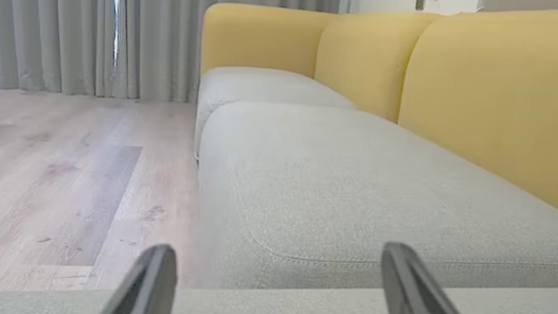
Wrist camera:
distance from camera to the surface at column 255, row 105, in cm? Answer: I'd estimate 147.3 cm.
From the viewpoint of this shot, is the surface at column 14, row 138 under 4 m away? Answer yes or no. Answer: yes
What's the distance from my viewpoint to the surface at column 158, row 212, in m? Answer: Depth: 1.588 m.
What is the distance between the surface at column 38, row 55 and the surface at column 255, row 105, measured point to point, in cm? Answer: Close to 254.1 cm.
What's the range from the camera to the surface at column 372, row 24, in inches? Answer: I'd say 80.4 in.
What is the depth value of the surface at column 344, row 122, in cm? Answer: I'd say 132.6 cm.
